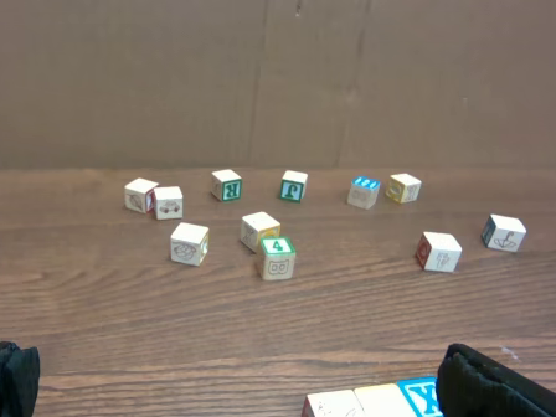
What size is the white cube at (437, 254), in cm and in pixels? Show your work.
Real size ≈ 3.9 cm
Endpoints: (436, 271), (440, 234)
Apparent size = √((440 − 436)² + (271 − 234)²) = 37 px
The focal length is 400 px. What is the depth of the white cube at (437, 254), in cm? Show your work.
Distance = focal length × real size / apparent size = 400 × 3.9 / 37 = 42.2 cm
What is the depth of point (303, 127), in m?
0.62
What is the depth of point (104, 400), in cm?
26.9
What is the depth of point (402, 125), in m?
0.65
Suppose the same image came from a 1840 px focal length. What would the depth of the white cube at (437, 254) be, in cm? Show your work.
Distance = focal length × real size / apparent size = 1840 × 3.9 / 37 = 193.9 cm
